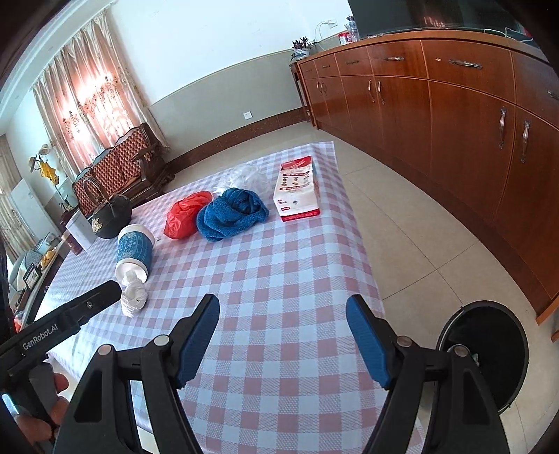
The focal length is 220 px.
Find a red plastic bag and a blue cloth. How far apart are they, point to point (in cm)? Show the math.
Red plastic bag: pixel (181, 216), depth: about 29.3 cm
Blue cloth: pixel (239, 209), depth: about 27.8 cm
Offset in the image plane: about 9.3 cm
Depth offset = 29.3 - 27.8 = 1.5 cm
Distance = sqrt(offset in the image plane^2 + depth offset^2) = sqrt(9.3^2 + 1.5^2) = 9.4 cm
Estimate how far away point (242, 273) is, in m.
0.230
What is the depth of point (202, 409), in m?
0.129
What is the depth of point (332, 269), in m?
0.196
